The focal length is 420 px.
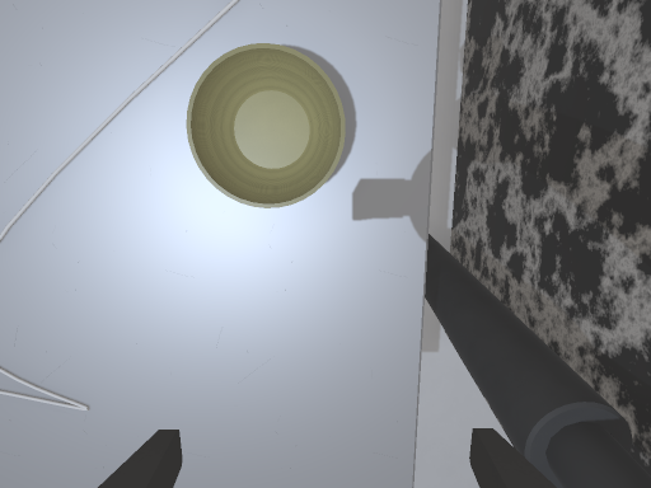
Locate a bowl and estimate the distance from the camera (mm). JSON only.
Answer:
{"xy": [266, 125], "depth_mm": 306}

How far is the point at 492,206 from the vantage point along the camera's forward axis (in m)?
0.742

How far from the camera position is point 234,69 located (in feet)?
0.924

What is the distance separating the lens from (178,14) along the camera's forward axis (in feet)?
0.961

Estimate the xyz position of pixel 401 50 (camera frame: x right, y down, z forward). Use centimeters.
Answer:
(5.4, -13.8, 29.7)

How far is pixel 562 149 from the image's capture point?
0.519 meters

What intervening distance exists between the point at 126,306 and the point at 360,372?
204 millimetres

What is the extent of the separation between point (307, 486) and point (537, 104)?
0.557 metres

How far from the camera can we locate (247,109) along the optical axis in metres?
0.304

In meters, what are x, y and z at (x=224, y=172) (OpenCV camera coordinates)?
(-0.072, -0.051, 0.300)

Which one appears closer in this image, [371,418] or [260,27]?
[260,27]

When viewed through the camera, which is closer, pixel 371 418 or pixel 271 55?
pixel 271 55

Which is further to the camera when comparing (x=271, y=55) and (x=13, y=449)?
(x=13, y=449)

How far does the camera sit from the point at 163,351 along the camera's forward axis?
1.168 feet

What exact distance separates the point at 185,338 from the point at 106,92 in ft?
0.660

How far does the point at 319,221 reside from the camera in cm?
32.7

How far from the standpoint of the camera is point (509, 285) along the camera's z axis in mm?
674

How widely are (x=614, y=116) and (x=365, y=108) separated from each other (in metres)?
0.290
